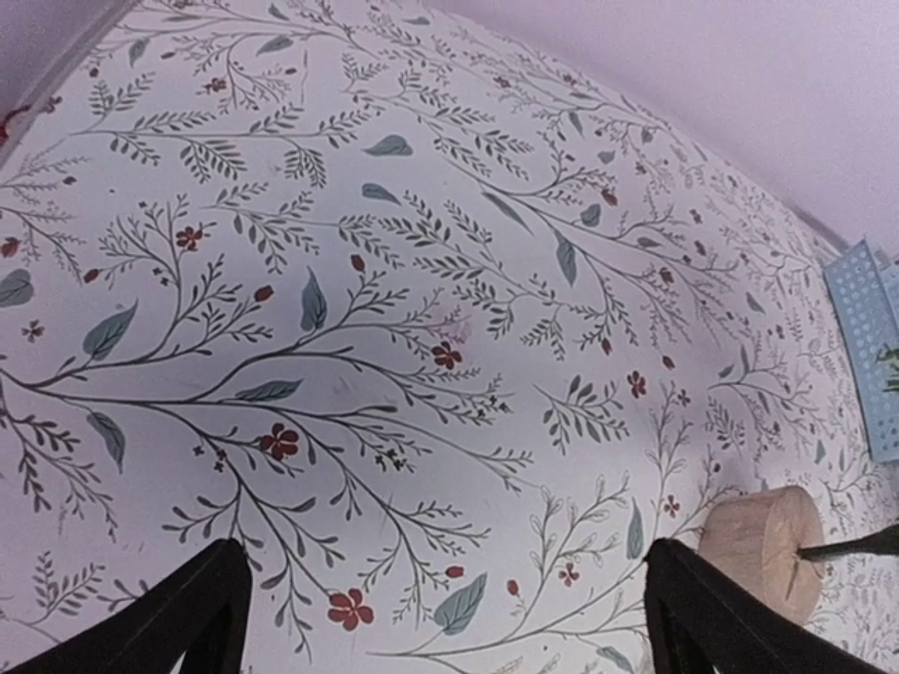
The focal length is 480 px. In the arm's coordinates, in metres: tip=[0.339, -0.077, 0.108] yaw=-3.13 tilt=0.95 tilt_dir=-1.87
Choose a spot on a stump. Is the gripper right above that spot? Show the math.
Stump: at (753, 537)
Spot straight below the gripper: (347, 556)
Error right in the picture: about 0.217 m
Error up in the picture: about -0.007 m, after correcting for the viewing angle (in raw pixels, the point is above the landing spot)
Picture right, in the arm's axes = (cos(yaw), sin(yaw)) = (cos(-3.13), sin(-3.13)) = (-1.000, -0.012)
Picture up, in the arm's axes = (-sin(yaw), cos(yaw)) = (0.012, -1.000)
Move = error right * picture right + error up * picture up = 0.217 * (-1.000, -0.012) + (-0.007) * (0.012, -1.000) = (-0.217, 0.004) m
New position = tip + move = (0.339, -0.077) + (-0.217, 0.004) = (0.122, -0.073) m
Distance to move = sqrt((-0.217)^2 + 0.004^2) = 0.217 m
Lined up (within 0.02 m)? 0.217 >= 0.02, so no
